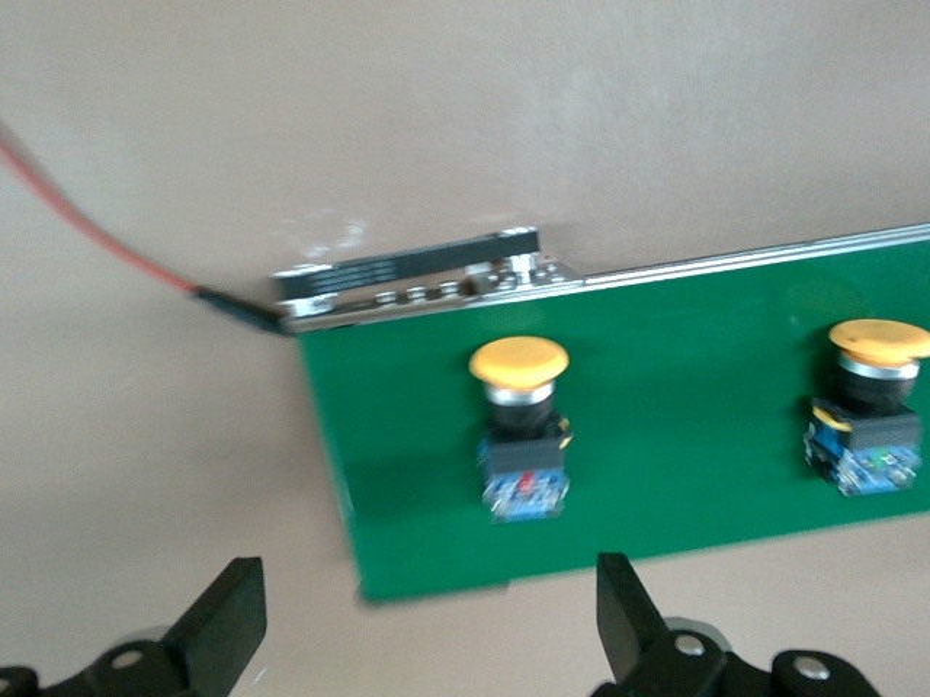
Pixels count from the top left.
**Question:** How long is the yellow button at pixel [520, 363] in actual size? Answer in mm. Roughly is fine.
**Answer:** 43 mm

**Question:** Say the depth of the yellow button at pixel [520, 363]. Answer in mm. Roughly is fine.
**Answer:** 243 mm

